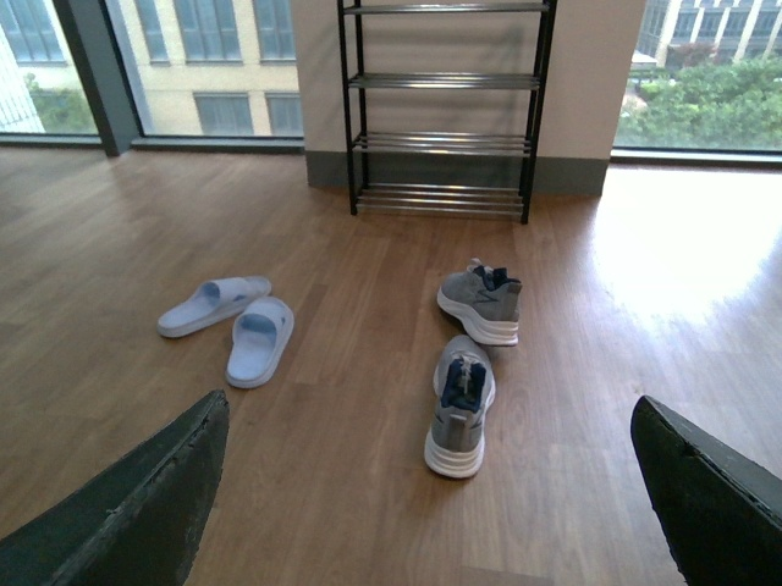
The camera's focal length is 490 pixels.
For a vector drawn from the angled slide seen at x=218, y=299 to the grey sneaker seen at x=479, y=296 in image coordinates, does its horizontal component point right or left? Right
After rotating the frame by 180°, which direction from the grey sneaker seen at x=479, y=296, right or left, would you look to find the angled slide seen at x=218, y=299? Right
